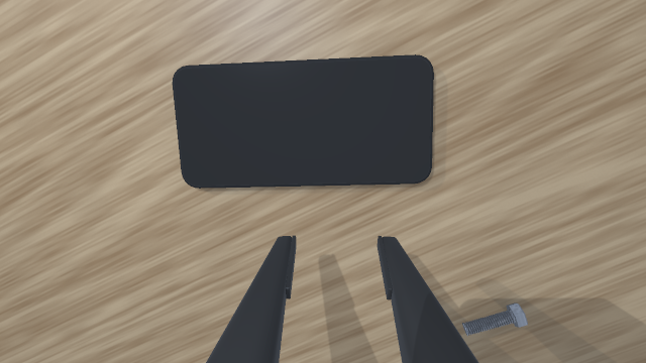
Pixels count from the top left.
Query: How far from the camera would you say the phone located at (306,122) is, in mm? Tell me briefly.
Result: Close to 197 millimeters.
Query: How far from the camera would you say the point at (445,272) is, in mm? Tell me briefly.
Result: Close to 215 millimeters.
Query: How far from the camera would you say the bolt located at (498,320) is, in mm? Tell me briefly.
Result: Close to 208 millimeters.
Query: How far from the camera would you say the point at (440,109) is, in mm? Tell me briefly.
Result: Close to 199 millimeters.
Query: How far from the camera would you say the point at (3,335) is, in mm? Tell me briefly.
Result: Close to 244 millimeters.
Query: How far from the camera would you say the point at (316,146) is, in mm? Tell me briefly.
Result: Close to 199 millimeters.
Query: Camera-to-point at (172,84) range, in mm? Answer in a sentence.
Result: The camera is 207 millimeters from the point at (172,84).
